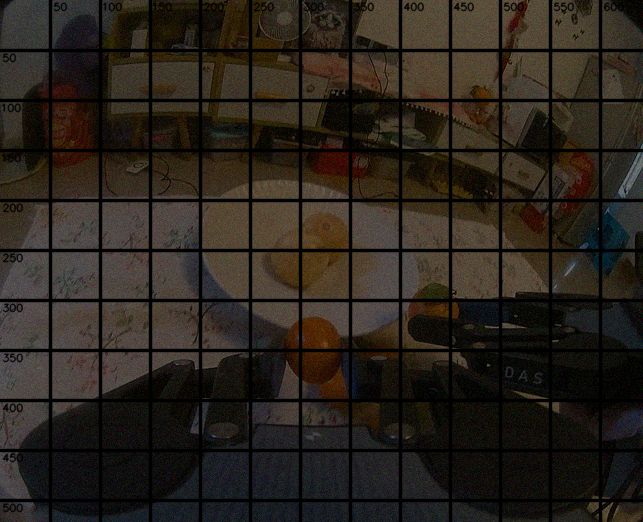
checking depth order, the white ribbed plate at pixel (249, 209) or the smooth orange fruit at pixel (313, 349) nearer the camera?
The smooth orange fruit.

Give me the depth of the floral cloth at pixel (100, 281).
Maybe 0.217 m.

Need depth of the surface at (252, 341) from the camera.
About 0.233 m.

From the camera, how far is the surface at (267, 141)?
Depth: 1.091 m.

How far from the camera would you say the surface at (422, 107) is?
Roughly 1.008 m from the viewpoint.

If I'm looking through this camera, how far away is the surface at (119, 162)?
About 0.895 m.

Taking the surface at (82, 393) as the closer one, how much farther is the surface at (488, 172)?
Something like 1.152 m.

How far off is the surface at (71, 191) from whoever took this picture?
Looks like 0.738 m.

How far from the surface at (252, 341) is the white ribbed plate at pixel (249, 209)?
~0.139 m

